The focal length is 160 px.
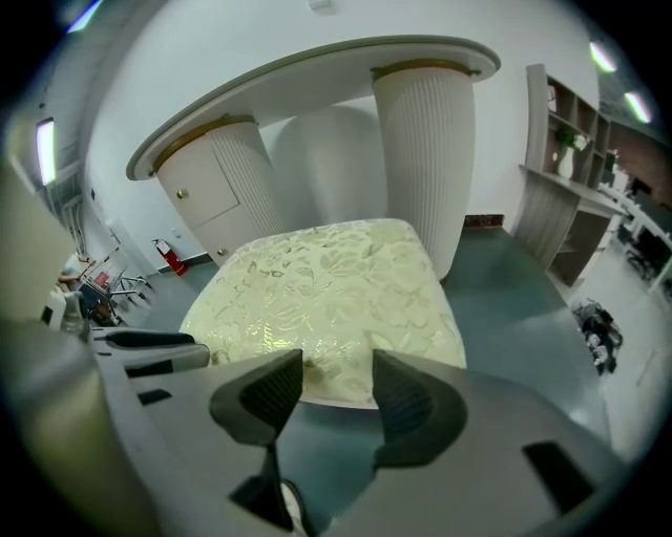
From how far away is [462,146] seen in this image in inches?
10.37

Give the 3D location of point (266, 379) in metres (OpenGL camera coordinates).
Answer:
(-0.036, -0.055, -0.067)

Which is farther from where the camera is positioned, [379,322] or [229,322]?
[229,322]

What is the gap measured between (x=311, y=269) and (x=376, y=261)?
0.065 metres

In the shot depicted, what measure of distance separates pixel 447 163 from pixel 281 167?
761mm

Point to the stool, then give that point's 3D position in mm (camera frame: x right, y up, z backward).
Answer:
(326,294), at (-10, -21, -139)

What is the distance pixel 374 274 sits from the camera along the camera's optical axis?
14.2 cm

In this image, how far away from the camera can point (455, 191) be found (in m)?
0.343

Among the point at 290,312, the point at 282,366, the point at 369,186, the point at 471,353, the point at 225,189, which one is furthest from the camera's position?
the point at 369,186

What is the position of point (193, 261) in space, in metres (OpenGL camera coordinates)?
(-1.475, 0.088, -1.302)

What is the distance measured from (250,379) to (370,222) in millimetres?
199

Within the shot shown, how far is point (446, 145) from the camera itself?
0.271 metres

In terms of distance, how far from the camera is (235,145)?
0.326 meters

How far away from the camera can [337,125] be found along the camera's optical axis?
0.576m

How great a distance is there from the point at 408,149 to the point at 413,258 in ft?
1.183

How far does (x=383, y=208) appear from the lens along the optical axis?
823 millimetres

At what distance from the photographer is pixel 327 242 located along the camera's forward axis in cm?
18.9

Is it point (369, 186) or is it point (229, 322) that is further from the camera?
point (369, 186)
